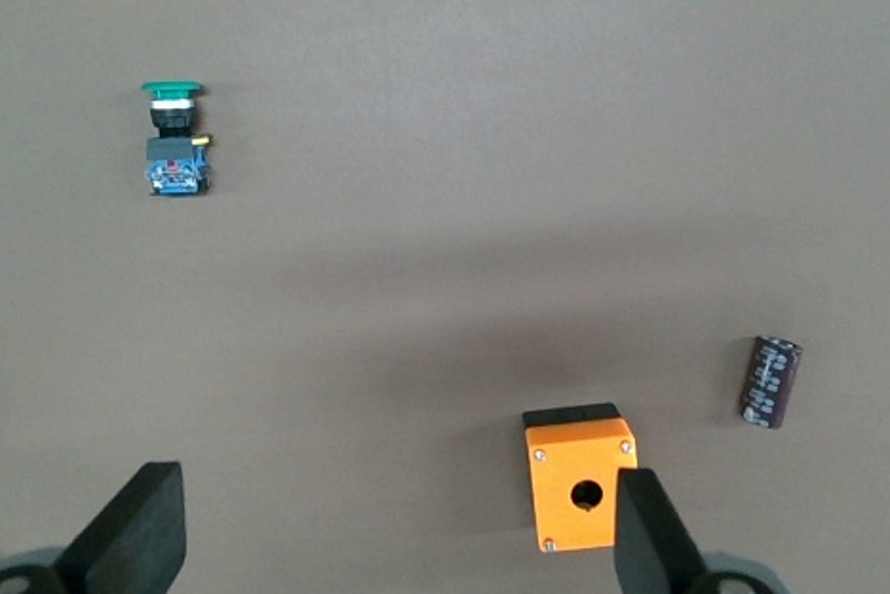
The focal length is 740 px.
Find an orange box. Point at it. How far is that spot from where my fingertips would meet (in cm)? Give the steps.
Where the fingertips would meet: pixel (407, 486), depth ≈ 16.4 cm
Orange box: pixel (579, 448), depth ≈ 50.0 cm
Forward = object depth - fingertip depth = 50.0 - 16.4 = 33.6 cm
Right of the fingertips ≈ 9.5 cm
Down from the fingertips ≈ 9.7 cm
Distance = √(forward² + right² + down²) = √(33.6² + 9.5² + 9.7²) = 36.2 cm
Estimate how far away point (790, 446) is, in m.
0.561
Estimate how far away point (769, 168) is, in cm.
53.3
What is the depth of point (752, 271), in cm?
54.3
